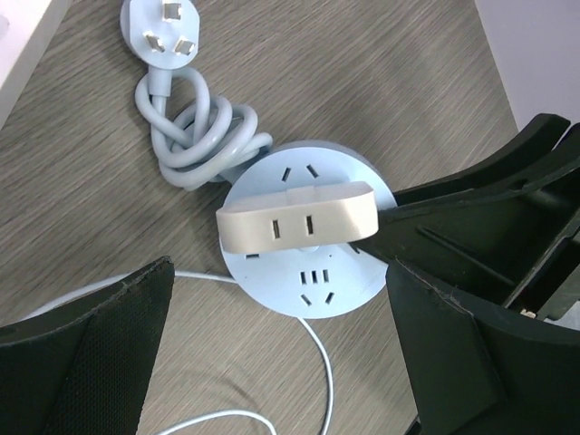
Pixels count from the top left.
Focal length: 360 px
Viewing this photo upside down, on which side of the beige rectangular plug adapter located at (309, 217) does the white plug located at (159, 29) appear: left or right?
[A] right [B] left

A

If a detector's box for the white plug landed squarely on the beige rectangular plug adapter, is the box displaced to the right or left of where it belongs?
[A] right [B] left

A

